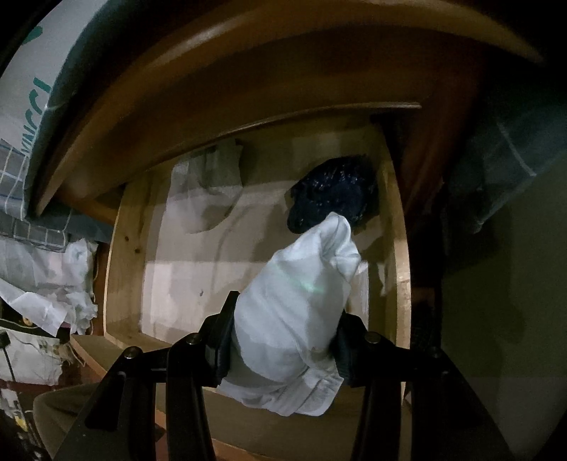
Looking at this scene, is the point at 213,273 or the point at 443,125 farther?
the point at 213,273

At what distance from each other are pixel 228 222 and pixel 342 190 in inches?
5.66

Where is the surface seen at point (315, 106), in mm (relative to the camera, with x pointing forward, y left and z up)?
(95, -17, 68)

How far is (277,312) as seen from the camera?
0.09m

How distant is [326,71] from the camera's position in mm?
71

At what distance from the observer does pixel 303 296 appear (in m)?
0.09

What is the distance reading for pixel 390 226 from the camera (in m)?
0.15

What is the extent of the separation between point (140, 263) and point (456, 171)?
407mm

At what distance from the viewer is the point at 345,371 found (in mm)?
70

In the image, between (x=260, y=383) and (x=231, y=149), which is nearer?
(x=260, y=383)

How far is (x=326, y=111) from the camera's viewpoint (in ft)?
0.32

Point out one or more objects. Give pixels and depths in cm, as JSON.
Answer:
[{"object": "open wooden drawer", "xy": [400, 270], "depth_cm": 12.8}, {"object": "white rolled garment", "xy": [293, 301], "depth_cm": 8.6}]

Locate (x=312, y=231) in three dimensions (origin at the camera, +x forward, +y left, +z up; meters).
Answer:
(0.101, -0.014, 0.005)

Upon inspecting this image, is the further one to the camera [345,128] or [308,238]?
[345,128]

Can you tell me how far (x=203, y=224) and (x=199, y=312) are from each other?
111 mm

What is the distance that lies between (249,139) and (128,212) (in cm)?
21.6

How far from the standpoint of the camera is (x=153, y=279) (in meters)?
0.29

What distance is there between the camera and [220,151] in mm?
251
